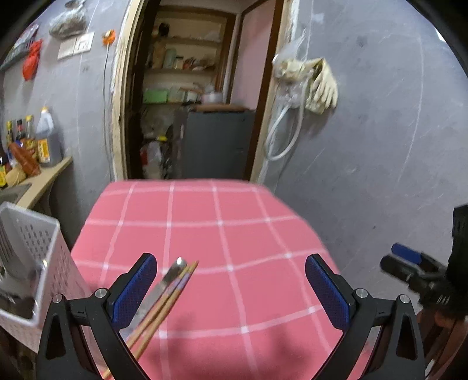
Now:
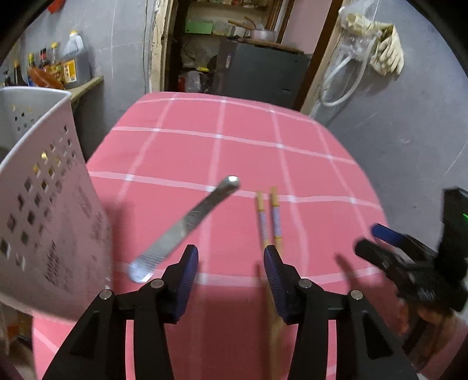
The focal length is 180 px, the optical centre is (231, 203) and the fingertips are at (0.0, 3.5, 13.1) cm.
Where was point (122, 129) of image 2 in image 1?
[93, 223]
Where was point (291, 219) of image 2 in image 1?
[230, 285]
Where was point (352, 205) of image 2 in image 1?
[287, 260]
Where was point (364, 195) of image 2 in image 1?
[300, 246]
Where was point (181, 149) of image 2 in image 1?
[140, 240]
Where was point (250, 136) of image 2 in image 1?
[194, 219]
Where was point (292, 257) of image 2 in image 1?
[229, 315]
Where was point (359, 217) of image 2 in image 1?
[294, 268]
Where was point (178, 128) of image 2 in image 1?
[137, 219]
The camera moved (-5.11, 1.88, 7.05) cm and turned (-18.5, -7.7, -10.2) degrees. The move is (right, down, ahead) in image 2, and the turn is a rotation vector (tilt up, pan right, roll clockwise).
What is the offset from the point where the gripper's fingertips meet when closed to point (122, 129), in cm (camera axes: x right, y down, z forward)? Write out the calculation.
In image 1: (93, 223)
Lens distortion: too large to triangulate
Estimated depth: about 24.2 cm
Right of the camera: about -18.2 cm
Down from the camera: about -12.4 cm
Offset = (right, down, depth) - fingertips = (-18.2, -12.4, 24.2) - (0.0, 3.5, 13.1) = (-18.2, -15.9, 11.1) cm
Between the fingers? no
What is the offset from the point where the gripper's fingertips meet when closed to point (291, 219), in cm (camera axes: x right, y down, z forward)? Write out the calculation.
In image 1: (230, 285)
Lens distortion: too large to triangulate
Estimated depth: about 19.8 cm
Right of the camera: about 6.9 cm
Down from the camera: about 1.9 cm
Offset = (right, down, depth) - fingertips = (6.9, 1.9, 19.8) - (0.0, 3.5, 13.1) = (6.9, -1.6, 6.7) cm
Between the fingers? no
